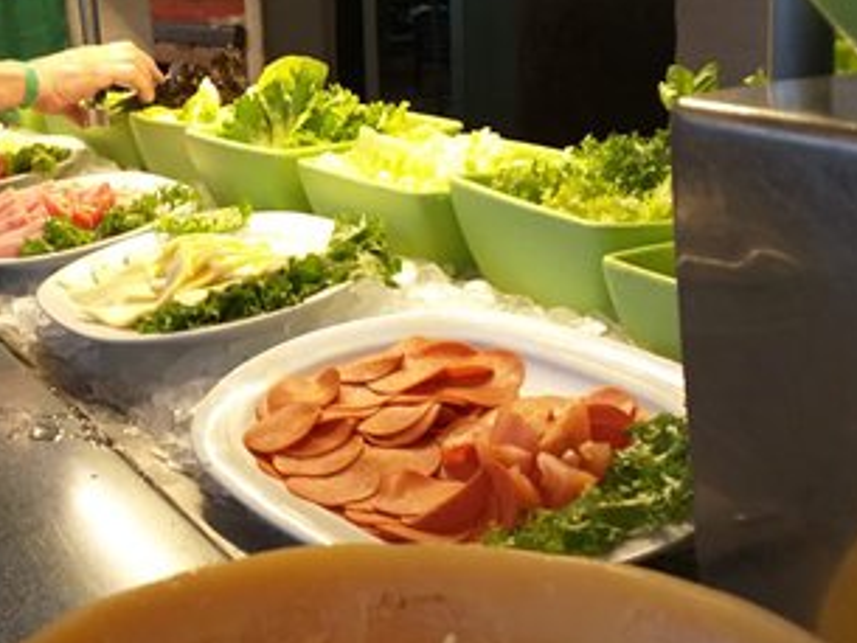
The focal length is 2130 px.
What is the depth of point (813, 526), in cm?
115.2
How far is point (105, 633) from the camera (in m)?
1.139
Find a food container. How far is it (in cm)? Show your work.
Position in the image: (543, 245)
Edges: (459, 223), (670, 240)
Span in pixels = sqrt((670 - 459)^2 + (240 - 223)^2) = 212 px
Real span ≈ 17.9 cm
Depth = focal length * real span / span in pixels = 2130 * 17.9 / 212 = 179.8 cm
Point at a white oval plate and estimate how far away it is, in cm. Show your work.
Position in the image: (372, 335)
Edges: (192, 436), (675, 363)
Span in pixels = sqrt((675 - 192)^2 + (436 - 363)^2) = 488 px
Real span ≈ 38.1 cm
Depth = focal length * real span / span in pixels = 2130 * 38.1 / 488 = 166.3 cm
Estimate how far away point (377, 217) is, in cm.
204.2
